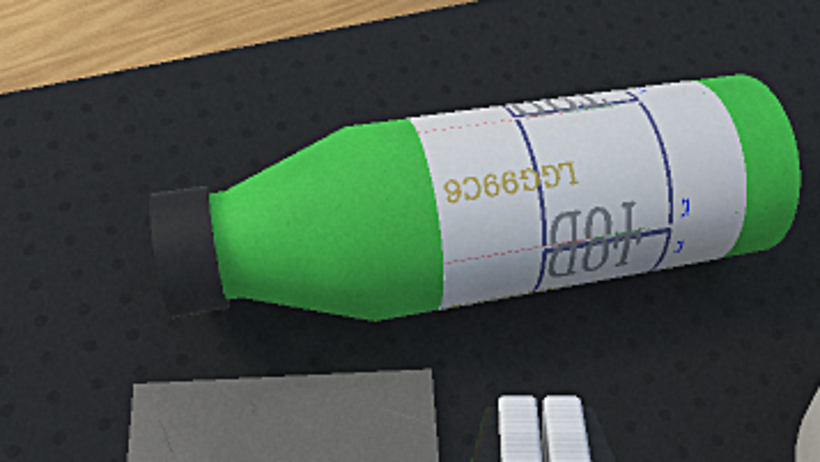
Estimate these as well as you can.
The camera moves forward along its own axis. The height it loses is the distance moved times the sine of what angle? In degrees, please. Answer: 62°
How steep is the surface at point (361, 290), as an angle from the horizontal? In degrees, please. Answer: 70°
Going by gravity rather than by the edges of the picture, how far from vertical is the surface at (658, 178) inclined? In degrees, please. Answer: 63°
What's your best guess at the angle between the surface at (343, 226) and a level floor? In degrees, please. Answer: 33°
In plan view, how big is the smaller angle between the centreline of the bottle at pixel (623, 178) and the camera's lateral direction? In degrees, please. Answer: 12°
